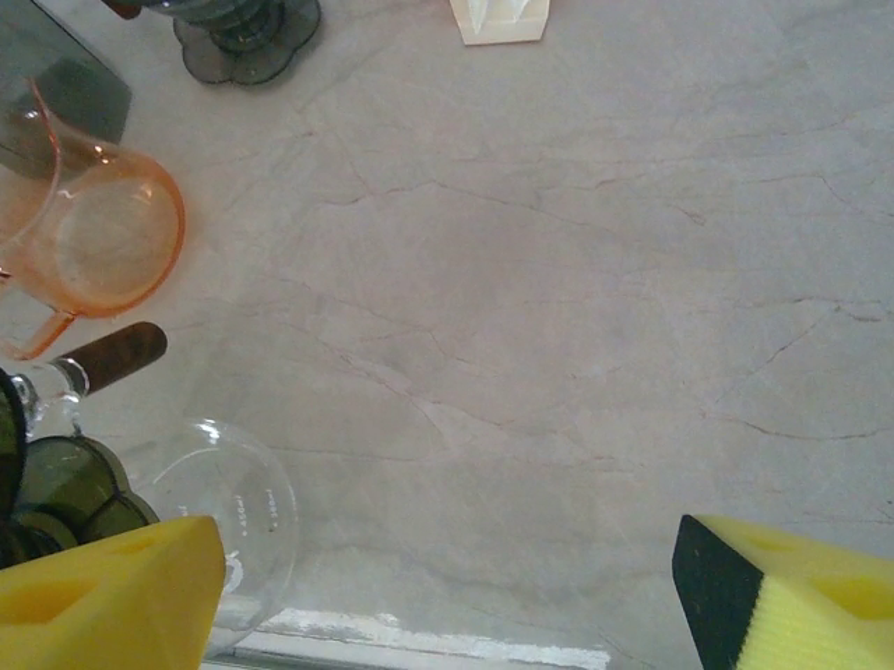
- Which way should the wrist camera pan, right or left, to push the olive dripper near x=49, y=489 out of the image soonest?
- right
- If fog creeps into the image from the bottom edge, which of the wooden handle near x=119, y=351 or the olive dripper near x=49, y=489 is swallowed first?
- the olive dripper
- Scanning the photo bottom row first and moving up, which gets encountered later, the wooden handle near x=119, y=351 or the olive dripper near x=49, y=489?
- the wooden handle
